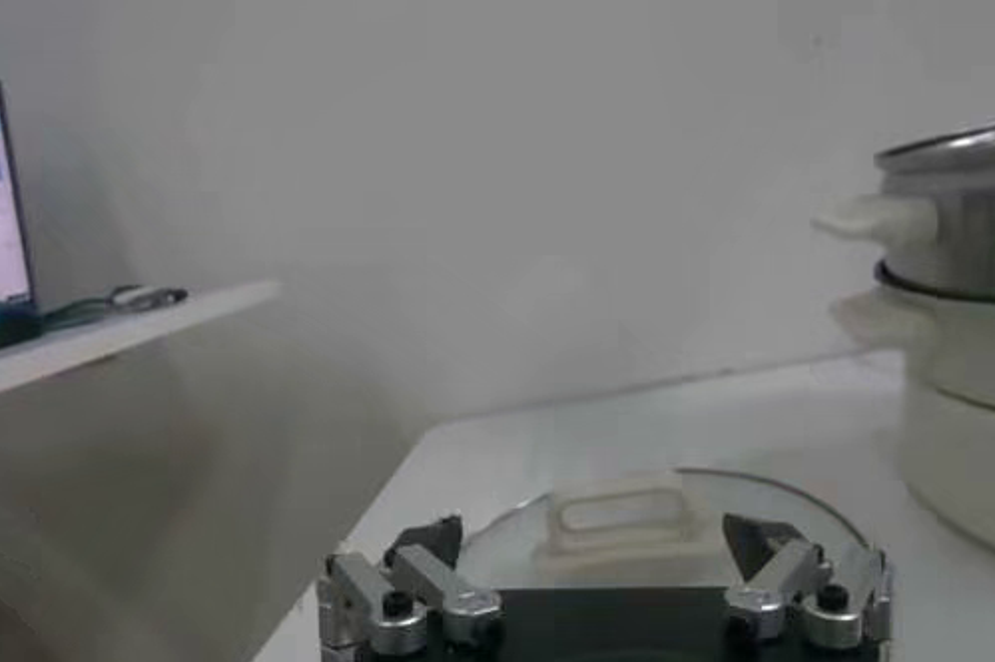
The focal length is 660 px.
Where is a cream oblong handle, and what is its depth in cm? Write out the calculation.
Location: (888, 220)
Edge pixels: (812, 222), (938, 222)
Size in pixels = 938 - 812 = 126 px
Real size: about 6.8 cm
Depth = focal length * real size / size in pixels = 660 * 6.8 / 126 = 35.6 cm
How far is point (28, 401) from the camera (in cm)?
86.0
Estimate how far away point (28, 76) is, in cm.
74.2
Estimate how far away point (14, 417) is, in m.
0.87
